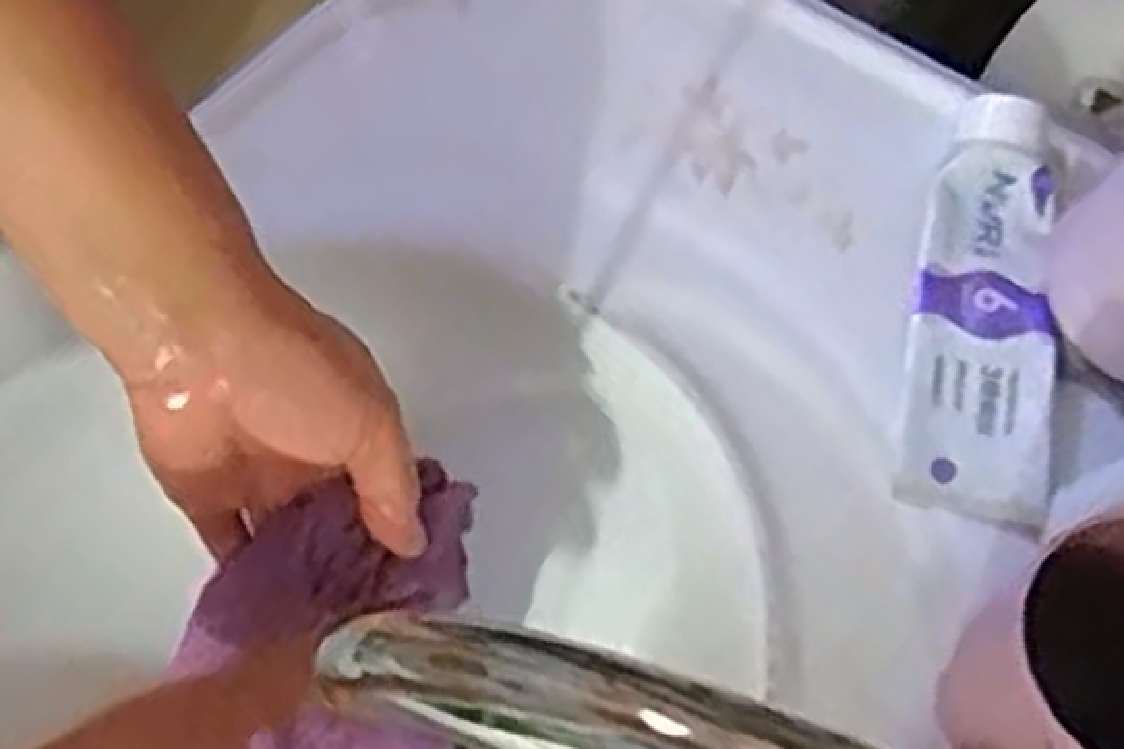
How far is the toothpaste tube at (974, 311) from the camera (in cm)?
54.8
